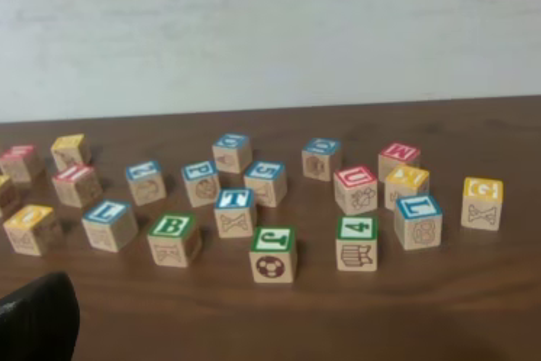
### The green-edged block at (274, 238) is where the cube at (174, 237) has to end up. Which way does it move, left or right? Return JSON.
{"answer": "right"}

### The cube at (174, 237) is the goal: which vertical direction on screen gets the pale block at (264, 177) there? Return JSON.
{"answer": "down"}

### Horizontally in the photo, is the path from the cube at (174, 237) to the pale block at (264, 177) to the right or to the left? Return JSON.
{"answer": "right"}

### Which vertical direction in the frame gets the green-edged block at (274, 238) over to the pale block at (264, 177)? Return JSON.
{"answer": "up"}

